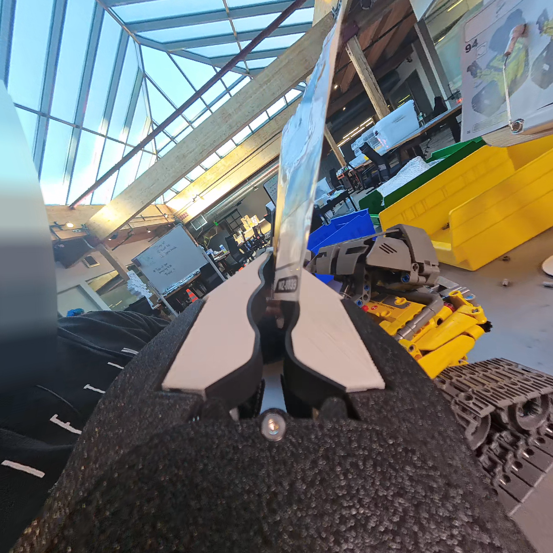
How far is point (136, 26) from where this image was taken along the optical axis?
441.1cm

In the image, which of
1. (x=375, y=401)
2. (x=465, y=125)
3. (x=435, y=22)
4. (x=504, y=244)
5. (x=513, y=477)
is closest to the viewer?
(x=375, y=401)

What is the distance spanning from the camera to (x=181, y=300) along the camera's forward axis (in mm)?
3941

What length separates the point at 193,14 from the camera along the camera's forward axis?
14.878ft

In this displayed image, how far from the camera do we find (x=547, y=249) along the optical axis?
29.0cm

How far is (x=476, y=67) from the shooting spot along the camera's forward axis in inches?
10.54

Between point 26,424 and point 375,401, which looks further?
point 26,424

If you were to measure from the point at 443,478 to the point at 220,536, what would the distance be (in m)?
0.042

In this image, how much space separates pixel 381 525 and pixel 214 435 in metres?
0.034

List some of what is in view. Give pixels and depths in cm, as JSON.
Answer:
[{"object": "glossy sheet", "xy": [302, 179], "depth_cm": 9.7}]

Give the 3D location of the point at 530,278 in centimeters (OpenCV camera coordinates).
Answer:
(29.6, 0.2, 27.1)

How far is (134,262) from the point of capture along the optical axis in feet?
10.495

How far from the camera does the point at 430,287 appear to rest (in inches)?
7.81

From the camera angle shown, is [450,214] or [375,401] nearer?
[375,401]

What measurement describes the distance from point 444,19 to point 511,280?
260.97 inches

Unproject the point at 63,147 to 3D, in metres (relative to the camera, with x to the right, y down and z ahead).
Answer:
(-4.316, -2.603, 4.695)

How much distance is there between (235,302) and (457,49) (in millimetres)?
6770

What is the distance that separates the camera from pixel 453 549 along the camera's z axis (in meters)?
0.037
